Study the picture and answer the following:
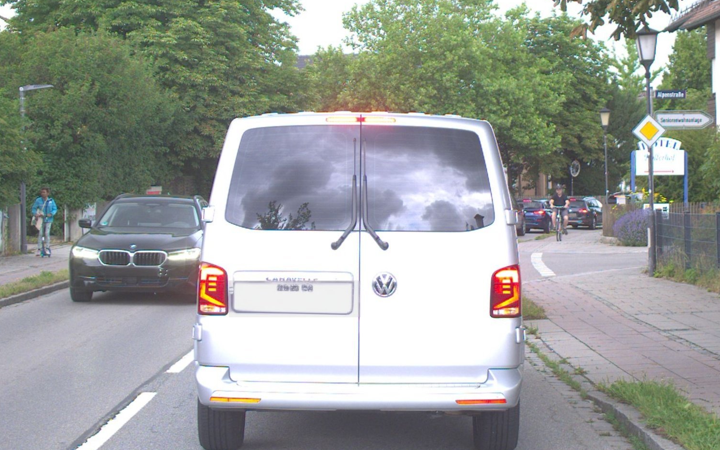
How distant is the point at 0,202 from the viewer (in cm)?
3262

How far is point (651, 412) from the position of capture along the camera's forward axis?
10.5m

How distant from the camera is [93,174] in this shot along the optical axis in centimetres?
4485

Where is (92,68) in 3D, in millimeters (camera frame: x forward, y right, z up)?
(44103, -7162, 4159)

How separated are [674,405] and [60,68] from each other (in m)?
36.3

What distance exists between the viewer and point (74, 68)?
1734 inches

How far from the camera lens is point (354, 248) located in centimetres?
868

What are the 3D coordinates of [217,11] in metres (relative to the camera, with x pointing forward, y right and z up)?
(57.88, -5.00, 7.44)

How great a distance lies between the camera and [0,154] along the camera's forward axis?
32467 mm

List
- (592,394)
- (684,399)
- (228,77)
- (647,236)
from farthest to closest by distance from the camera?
1. (228,77)
2. (647,236)
3. (592,394)
4. (684,399)

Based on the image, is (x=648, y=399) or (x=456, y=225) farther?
(x=648, y=399)

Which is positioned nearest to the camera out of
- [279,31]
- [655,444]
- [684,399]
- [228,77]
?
[655,444]

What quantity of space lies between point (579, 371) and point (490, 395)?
18.0ft

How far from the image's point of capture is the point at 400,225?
8758 mm

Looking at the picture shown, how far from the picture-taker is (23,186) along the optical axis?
108 feet

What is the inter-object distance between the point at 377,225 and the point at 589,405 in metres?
3.77

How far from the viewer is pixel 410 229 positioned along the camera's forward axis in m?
8.76

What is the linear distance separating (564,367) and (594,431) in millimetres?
3876

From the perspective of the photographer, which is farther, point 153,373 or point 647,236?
point 647,236

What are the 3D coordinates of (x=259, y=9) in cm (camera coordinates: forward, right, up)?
(5996, -367, 778)

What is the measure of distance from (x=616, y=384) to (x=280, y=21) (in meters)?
51.0

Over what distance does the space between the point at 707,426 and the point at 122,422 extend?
380 centimetres

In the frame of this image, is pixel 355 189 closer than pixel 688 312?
Yes
